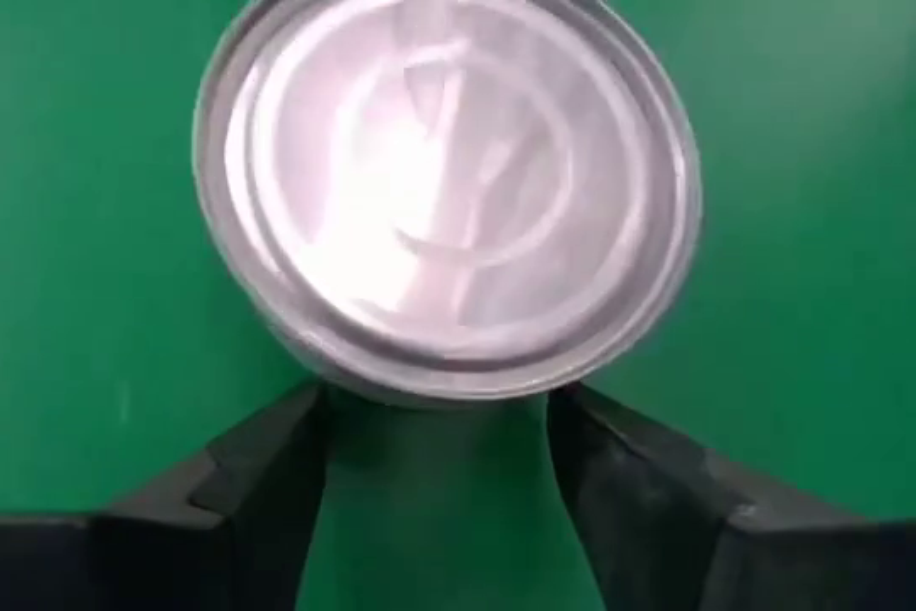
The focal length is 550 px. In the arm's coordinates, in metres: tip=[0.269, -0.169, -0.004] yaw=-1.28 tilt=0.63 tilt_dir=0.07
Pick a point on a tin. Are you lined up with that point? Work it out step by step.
Tin: pixel (452, 187)
Spot straight below the gripper: (445, 406)
Gap right in the image ≈ -0.007 m
Gap up in the image ≈ 0.027 m
Image right, in the arm's axes = (cos(yaw), sin(yaw)) = (cos(-1.28), sin(-1.28)) = (0.287, -0.958)
Image up, in the arm's axes = (-sin(yaw), cos(yaw)) = (0.958, 0.287)
Move = gap right · image right + gap up · image up = -0.007 · (0.287, -0.958) + 0.027 · (0.958, 0.287) = (0.024, 0.014) m
Goal = tip + move = (0.269, -0.169) + (0.024, 0.014) = (0.293, -0.155) m
Distance to move = √(0.024² + 0.014²) = 0.028 m
Lined up (within 0.02 m)? 0.028 ≥ 0.02, so no
